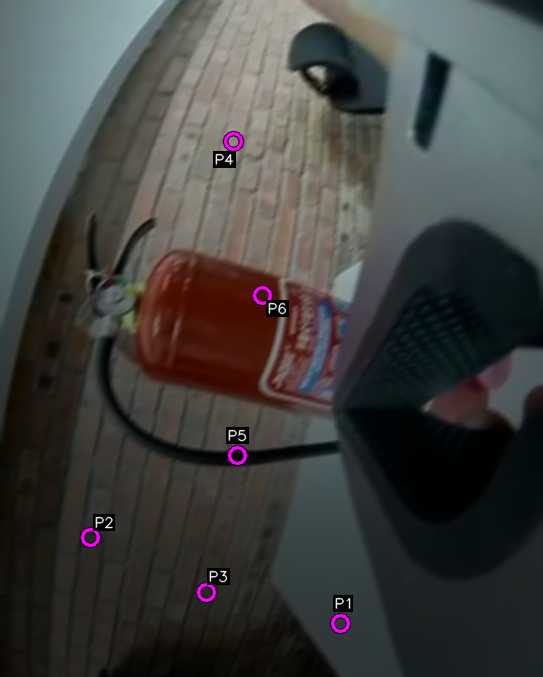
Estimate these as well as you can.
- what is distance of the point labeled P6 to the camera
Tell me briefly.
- It's roughly 0.254 meters from the lens.
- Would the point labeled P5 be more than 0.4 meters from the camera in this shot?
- no
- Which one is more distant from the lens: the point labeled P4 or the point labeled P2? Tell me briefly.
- Looks like the point labeled P4.
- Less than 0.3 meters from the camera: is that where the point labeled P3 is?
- no
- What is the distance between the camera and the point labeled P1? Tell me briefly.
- Its depth is about 0.373 meters.
